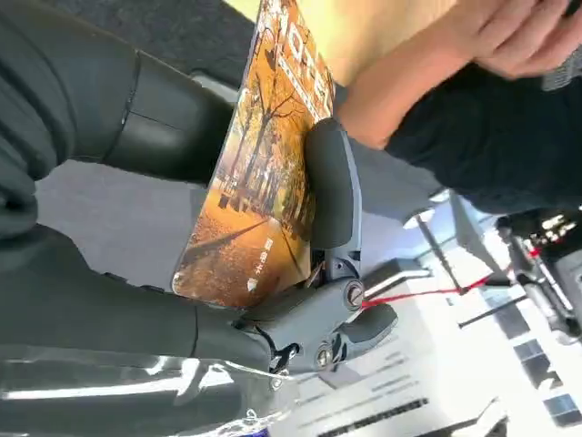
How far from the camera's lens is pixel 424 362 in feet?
19.64

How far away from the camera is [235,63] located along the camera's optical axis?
1632 mm

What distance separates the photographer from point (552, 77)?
26.15 inches

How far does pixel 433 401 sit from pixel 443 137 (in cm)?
626.0

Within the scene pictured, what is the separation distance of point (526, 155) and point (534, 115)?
71mm

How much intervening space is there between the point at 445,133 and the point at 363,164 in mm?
2245

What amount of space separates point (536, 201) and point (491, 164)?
128mm

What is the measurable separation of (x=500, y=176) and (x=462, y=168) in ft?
0.22

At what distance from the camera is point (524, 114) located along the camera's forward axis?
0.65 metres

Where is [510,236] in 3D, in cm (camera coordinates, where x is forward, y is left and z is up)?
(189.5, -109.3, -8.8)

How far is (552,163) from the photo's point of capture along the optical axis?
0.65 metres

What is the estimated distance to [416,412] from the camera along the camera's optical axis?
5.94 m

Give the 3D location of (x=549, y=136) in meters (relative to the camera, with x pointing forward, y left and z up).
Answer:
(0.645, -0.442, 0.141)

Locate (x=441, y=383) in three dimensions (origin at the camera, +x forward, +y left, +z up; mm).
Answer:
(5819, -2287, -2507)

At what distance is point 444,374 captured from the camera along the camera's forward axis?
582.5 centimetres

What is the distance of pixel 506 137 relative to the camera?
2.102 feet

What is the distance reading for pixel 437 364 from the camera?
588.8 cm

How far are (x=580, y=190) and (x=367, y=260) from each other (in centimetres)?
530.9
